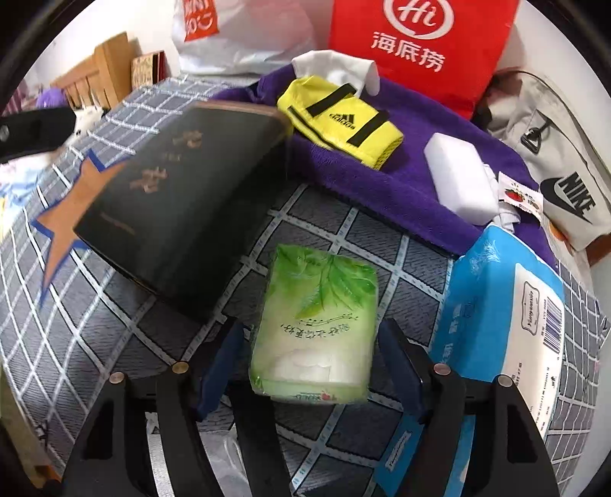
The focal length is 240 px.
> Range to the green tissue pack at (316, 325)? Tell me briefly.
The depth is 10.7 centimetres.
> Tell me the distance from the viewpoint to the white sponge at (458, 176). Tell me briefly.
That's 15.5 centimetres.
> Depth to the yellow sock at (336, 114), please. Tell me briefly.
It's roughly 18.0 centimetres from the lens.
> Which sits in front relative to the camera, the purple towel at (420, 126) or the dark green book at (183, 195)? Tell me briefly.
That would be the dark green book.
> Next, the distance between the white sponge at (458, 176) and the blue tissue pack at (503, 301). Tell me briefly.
Somewhere around 11.7 centimetres.
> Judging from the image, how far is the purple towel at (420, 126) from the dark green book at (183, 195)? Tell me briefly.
The distance is about 27.9 centimetres.
